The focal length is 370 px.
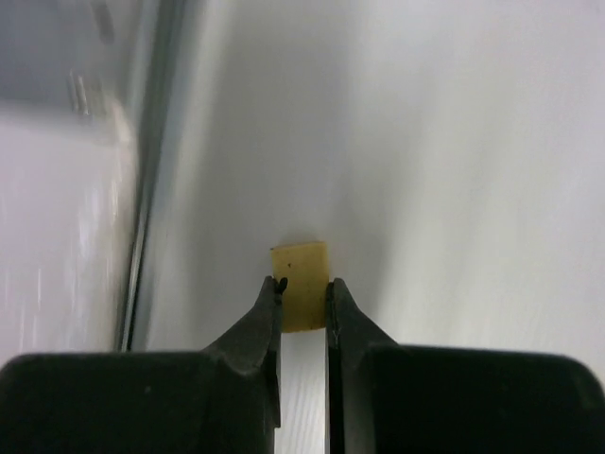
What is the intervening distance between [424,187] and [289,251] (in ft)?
0.199

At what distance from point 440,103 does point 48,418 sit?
0.153 m

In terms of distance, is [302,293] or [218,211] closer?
[302,293]

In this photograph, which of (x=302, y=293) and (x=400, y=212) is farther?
(x=400, y=212)

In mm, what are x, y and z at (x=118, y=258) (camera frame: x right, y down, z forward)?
(-76, 12, 150)

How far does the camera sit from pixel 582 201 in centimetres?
15.2

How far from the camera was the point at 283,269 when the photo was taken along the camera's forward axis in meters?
0.140

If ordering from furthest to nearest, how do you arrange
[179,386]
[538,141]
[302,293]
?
[538,141] → [302,293] → [179,386]

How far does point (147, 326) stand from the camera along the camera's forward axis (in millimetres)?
158

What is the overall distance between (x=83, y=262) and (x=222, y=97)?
0.284 ft

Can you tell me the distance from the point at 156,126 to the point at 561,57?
0.162 metres

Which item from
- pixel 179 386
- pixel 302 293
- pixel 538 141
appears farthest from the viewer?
pixel 538 141

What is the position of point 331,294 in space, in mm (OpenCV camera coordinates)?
(8, 22, 129)

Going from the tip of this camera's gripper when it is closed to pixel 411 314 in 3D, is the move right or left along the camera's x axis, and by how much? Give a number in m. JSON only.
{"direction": "right", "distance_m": 0.046}

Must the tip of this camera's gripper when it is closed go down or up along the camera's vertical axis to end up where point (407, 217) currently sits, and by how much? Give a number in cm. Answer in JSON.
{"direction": "up", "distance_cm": 2.8}

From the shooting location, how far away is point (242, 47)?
0.145 metres

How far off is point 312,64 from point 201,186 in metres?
0.065

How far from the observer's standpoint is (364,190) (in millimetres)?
151

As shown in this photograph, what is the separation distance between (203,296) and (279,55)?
0.335 ft

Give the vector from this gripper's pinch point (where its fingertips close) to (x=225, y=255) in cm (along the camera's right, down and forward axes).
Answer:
(-3.2, -1.2, 0.6)

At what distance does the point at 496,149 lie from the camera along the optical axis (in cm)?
14.9

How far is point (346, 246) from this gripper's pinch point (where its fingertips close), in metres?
0.025

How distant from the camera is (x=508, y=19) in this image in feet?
0.470

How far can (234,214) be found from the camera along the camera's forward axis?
0.499ft

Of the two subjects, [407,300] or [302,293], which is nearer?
[302,293]

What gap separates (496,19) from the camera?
0.143 meters

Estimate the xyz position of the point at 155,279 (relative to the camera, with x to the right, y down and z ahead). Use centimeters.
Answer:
(-6.4, 2.1, 15.5)
